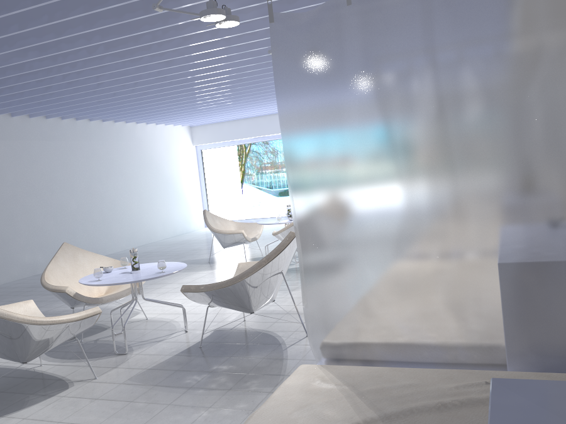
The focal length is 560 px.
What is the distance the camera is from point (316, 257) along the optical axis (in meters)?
2.41

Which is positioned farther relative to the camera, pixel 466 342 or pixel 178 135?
pixel 178 135

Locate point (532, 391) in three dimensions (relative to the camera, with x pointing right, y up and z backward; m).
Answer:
(0.45, -0.33, -1.03)

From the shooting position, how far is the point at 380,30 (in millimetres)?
2198

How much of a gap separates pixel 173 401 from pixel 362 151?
1.78 metres

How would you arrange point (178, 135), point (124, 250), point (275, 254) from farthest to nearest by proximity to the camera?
point (178, 135), point (124, 250), point (275, 254)

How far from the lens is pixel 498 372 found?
200cm

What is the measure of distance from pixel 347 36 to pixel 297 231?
83 centimetres

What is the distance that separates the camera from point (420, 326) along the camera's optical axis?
2277 mm

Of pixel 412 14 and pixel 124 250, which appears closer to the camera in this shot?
pixel 412 14

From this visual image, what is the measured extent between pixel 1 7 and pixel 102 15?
76 cm

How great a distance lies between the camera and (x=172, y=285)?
648 centimetres

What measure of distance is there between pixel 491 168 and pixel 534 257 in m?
0.36

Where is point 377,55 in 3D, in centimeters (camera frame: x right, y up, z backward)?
(38, 62, -222)

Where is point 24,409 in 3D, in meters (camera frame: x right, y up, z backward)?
(-1.48, -1.13, -3.17)

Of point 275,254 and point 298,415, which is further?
point 275,254

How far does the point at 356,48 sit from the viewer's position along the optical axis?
7.30 ft

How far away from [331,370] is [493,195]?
0.91 m

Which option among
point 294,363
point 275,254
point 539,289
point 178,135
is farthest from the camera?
point 178,135

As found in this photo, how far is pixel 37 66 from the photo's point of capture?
5418 millimetres

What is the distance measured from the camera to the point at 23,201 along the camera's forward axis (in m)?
8.47

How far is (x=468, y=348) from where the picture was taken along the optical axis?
2.18 m

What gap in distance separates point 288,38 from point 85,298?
3053 mm
